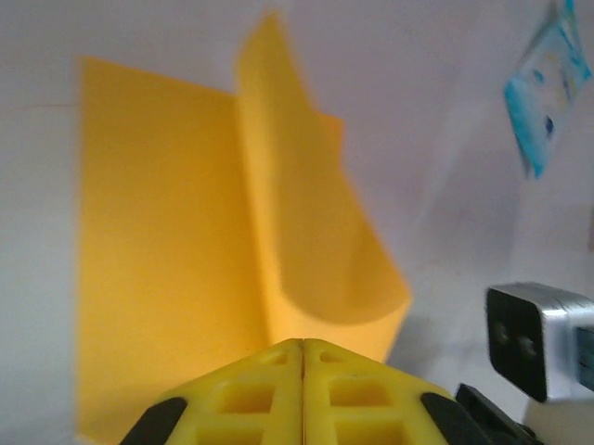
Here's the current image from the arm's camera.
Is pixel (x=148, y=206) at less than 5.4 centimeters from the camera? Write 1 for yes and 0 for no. 0
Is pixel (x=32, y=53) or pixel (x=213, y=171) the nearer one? Pretty sure it's pixel (x=32, y=53).
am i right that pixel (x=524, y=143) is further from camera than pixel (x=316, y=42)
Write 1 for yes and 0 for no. 1
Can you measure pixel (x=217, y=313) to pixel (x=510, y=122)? Looks like 28.6 centimeters.
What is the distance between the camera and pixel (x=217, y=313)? Approximately 12.3 centimeters.
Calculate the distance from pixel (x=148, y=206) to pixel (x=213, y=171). Around 2.4 centimeters, point to point.
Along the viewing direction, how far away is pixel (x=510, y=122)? Approximately 29.4 centimeters.
